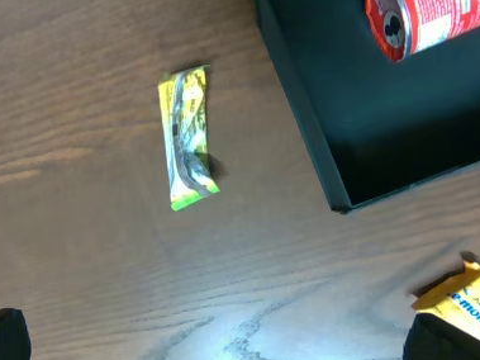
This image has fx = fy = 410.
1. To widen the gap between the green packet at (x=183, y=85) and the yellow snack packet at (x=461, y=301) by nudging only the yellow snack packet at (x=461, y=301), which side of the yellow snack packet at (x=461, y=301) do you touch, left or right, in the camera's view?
left
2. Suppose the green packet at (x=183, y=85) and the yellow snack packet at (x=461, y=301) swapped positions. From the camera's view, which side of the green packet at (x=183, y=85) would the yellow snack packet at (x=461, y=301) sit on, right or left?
left
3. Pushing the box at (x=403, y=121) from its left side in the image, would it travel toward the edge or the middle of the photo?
the edge
